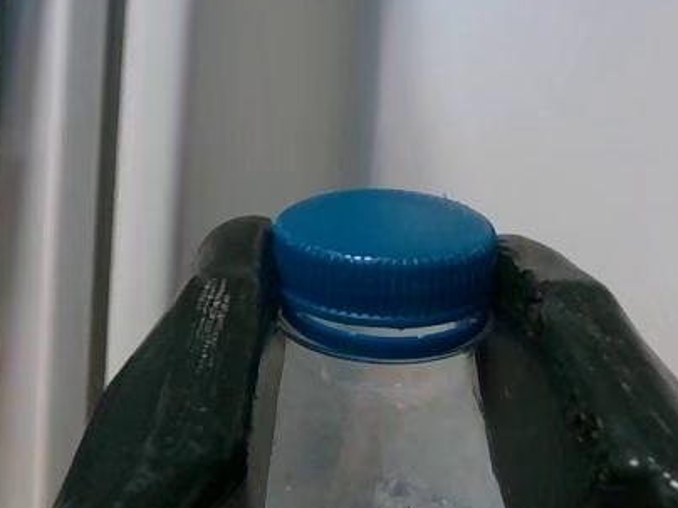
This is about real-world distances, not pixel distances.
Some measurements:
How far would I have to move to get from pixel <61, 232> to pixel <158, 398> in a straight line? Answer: It's about 7.4 in.
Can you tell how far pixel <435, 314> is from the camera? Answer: I'd say 3.2 in.
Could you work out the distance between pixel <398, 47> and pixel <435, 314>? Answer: It comes to 4.2 in.
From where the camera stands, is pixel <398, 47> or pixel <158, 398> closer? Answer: pixel <158, 398>
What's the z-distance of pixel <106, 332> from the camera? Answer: Estimated at 9.5 in.
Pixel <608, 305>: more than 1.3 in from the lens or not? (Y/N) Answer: Y.
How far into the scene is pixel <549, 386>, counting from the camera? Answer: It's about 2.7 in away.
